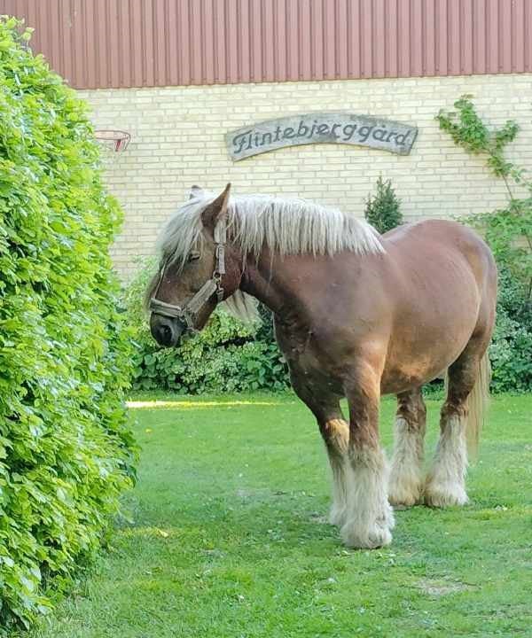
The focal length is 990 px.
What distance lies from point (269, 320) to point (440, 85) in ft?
15.0

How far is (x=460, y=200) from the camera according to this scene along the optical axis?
15156mm

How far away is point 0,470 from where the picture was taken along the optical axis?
3775mm

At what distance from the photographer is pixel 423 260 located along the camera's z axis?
265 inches

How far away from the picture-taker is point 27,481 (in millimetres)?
4117

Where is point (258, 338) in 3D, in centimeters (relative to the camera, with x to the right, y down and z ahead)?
(-11, 29, 1446)

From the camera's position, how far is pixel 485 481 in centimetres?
775

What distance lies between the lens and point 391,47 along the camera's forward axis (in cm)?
1505

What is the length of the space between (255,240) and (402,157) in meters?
9.83

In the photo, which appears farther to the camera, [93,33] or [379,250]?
[93,33]

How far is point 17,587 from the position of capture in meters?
3.84

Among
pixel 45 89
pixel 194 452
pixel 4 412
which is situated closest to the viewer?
pixel 4 412

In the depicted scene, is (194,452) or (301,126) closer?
(194,452)

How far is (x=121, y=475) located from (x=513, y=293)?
381 inches

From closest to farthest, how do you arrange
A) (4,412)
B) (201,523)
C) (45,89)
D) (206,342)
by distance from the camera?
(4,412) → (45,89) → (201,523) → (206,342)

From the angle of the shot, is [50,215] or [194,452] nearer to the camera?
[50,215]

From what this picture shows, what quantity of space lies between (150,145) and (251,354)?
3.95 metres

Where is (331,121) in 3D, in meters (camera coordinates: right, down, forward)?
(1.01, -3.06, 15.28)

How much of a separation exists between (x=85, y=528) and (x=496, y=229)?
10835mm

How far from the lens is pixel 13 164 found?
391 centimetres

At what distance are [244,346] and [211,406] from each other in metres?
1.49

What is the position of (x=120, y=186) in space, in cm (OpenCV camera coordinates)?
(-233, -212, 1575)

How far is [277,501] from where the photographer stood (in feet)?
24.1
